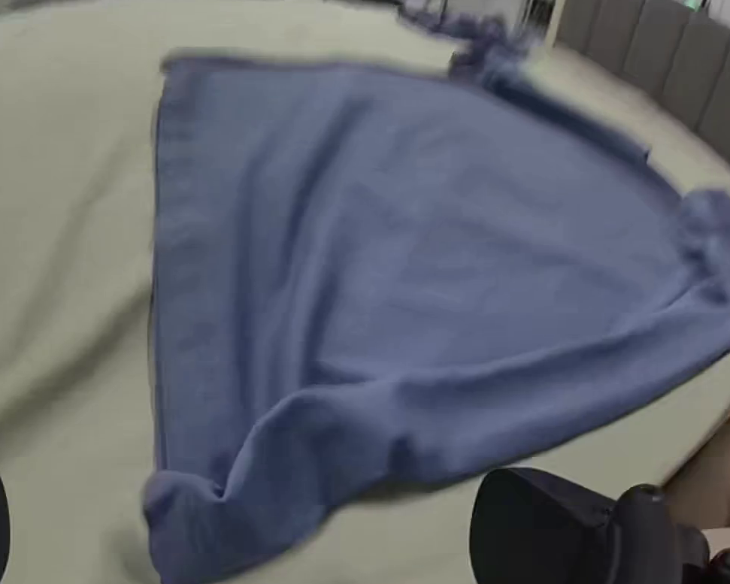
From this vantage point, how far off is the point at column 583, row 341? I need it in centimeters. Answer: 23.0
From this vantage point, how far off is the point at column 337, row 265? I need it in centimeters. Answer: 22.6
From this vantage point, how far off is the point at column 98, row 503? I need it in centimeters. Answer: 11.4
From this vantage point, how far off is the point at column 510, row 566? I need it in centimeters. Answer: 7.6
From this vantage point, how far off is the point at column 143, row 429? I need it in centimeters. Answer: 13.9
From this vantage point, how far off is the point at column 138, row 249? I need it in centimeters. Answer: 19.7
